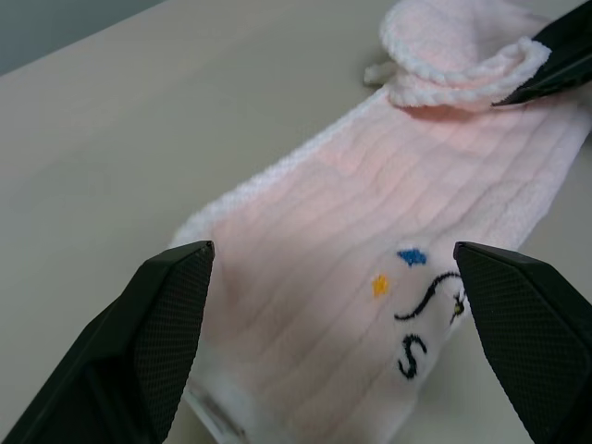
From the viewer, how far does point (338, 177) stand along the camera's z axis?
0.182 metres

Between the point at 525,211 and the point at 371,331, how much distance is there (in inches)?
4.11

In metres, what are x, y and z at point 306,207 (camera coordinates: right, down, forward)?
(0.005, -0.007, 0.165)

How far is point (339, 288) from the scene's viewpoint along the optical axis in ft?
0.449

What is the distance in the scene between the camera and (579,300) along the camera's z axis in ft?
0.218

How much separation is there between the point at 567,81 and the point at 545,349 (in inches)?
7.23

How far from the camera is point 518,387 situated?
7.5 cm

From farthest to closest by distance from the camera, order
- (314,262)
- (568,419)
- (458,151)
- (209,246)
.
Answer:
(458,151), (314,262), (209,246), (568,419)

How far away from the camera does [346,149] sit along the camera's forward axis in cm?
19.5

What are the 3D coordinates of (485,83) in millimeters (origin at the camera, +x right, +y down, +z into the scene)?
(105, -78, 200)

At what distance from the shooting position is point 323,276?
14.0 cm

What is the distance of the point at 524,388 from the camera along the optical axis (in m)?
0.074

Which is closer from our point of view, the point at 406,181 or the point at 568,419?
the point at 568,419

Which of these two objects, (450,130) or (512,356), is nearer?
(512,356)

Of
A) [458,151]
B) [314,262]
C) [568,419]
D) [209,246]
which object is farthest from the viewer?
[458,151]

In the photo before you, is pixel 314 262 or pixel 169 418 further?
pixel 314 262

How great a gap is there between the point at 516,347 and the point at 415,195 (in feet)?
0.359

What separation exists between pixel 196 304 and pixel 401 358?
0.239 feet

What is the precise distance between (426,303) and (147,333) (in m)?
0.102

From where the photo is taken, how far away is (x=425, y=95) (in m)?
0.206

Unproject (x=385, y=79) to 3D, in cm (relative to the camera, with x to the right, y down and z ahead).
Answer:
(5.9, -9.6, 24.1)

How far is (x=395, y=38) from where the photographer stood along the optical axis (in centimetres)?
21.8

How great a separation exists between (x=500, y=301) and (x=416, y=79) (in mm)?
167
